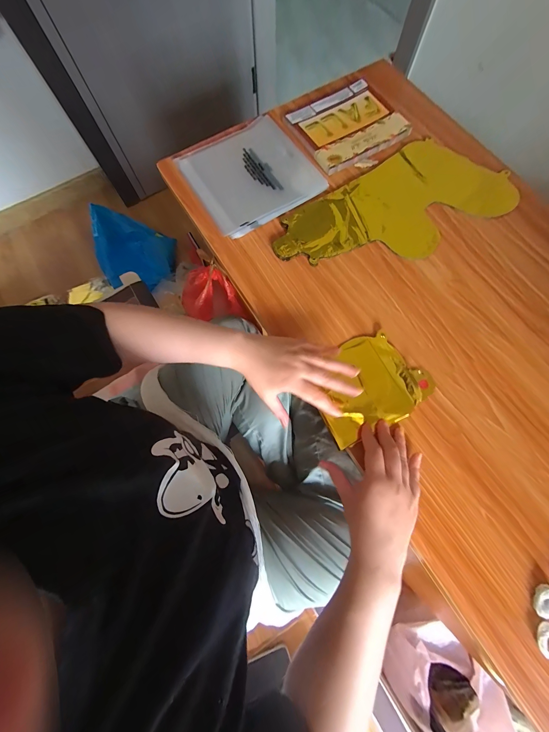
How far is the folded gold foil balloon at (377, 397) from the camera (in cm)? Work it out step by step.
Endpoints: (326, 425), (427, 372)
Physical span ≈ 16.7 cm
Span in the image = √((427 − 326)² + (425 − 372)²) = 114 px
Focal length ≈ 260 px
Distance from the camera = focal length × physical span ÷ span in the image = 260 × 16.7 ÷ 114 = 38.1 cm
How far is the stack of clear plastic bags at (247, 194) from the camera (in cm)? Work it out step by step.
Endpoints: (201, 202), (299, 149)
Physical span ≈ 20.2 cm
Span in the image = √((299 − 201)² + (202 − 149)²) = 111 px
Distance from the camera = focal length × physical span ÷ span in the image = 260 × 20.2 ÷ 111 = 47.3 cm
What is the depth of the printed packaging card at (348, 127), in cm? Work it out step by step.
Endpoints: (315, 160), (402, 115)
Physical span ≈ 19.0 cm
Span in the image = √((402 − 315)² + (160 − 115)²) = 98 px
Distance from the camera = focal length × physical span ÷ span in the image = 260 × 19.0 ÷ 98 = 50.4 cm
